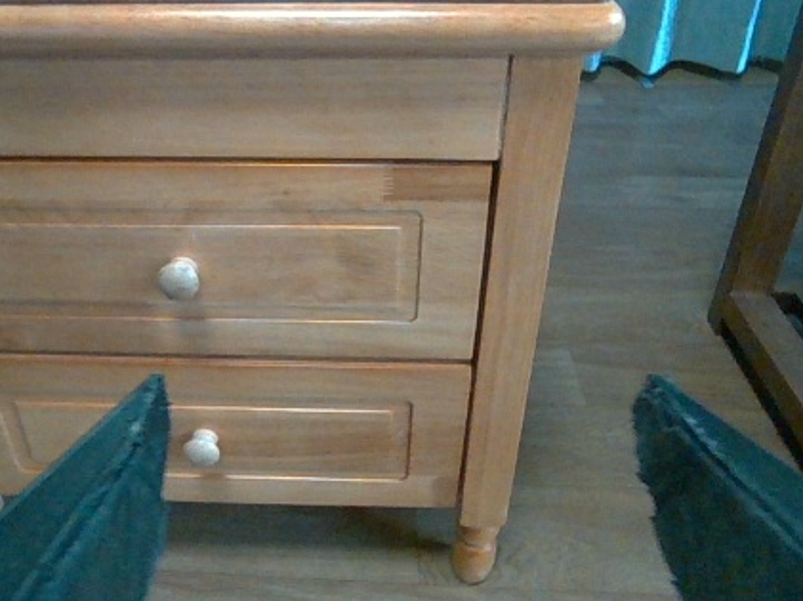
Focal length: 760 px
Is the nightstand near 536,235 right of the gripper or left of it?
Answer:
Pretty sure it's right.
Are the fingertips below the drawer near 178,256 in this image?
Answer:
Yes.
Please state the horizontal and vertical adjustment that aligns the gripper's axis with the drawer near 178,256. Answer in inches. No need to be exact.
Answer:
To line the gripper up with the drawer near 178,256 in its own frame, it should move 4 inches to the left and 7 inches down.
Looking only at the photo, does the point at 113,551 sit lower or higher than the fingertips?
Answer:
In the photo, the point at 113,551 appears lower than the fingertips.
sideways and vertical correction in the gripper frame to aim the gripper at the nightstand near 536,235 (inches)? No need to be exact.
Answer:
The gripper should go 5 inches to the right and 6 inches down.
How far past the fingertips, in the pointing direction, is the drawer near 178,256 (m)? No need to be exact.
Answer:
Around 0.32 meters to go.
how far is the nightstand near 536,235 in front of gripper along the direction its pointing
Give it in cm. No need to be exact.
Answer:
The nightstand near 536,235 is 31 centimeters ahead.
